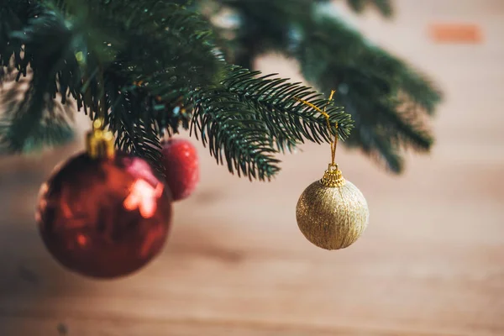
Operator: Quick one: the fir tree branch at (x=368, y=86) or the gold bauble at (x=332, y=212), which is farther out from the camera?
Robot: the fir tree branch
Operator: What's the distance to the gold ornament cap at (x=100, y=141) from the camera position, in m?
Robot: 0.343 meters
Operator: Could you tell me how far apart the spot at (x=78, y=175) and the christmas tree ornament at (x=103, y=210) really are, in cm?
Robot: 1.9 centimeters
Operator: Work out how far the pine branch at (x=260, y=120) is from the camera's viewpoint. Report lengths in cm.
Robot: 40.0 centimeters
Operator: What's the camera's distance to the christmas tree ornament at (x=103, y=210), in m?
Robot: 0.338 meters
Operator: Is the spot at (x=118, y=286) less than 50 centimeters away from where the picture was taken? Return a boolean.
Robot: false
